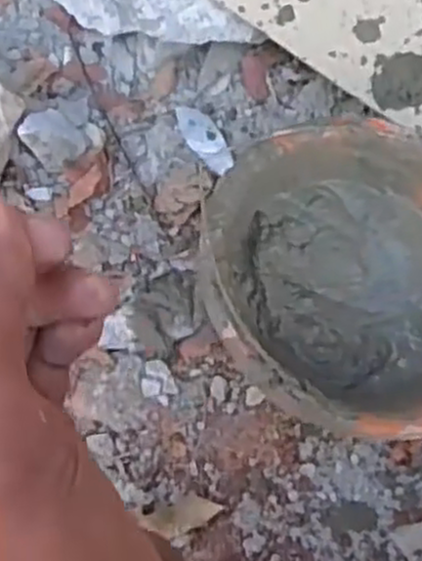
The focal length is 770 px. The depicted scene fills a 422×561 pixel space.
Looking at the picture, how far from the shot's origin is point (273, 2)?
75.2cm

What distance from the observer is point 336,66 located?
74.8 cm

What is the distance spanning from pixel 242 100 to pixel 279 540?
1.491 ft

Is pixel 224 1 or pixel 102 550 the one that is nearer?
pixel 102 550

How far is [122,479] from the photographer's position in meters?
0.702

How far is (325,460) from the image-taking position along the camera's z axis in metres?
0.727

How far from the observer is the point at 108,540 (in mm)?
168

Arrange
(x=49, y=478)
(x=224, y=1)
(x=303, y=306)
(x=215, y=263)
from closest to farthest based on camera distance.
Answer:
(x=49, y=478) < (x=215, y=263) < (x=303, y=306) < (x=224, y=1)

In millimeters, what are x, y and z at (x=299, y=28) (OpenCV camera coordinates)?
(87, -248, 750)

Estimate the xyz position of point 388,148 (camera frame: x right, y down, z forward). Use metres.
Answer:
(0.150, -0.113, 0.657)

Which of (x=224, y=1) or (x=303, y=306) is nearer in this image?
(x=303, y=306)

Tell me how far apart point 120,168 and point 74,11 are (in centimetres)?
18.3

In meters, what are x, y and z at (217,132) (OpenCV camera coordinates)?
(0.007, -0.162, 0.832)

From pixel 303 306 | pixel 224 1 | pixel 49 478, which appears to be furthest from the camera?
pixel 224 1

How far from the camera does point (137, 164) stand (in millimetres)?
830

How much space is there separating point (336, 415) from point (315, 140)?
0.226 meters

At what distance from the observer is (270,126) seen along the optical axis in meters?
0.831

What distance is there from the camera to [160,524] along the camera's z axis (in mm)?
687

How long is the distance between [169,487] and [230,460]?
2.44 inches

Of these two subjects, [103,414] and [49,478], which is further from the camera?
[103,414]

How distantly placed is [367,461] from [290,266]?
0.201 meters

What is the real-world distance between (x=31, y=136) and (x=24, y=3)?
226 mm

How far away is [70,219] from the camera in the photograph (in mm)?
805
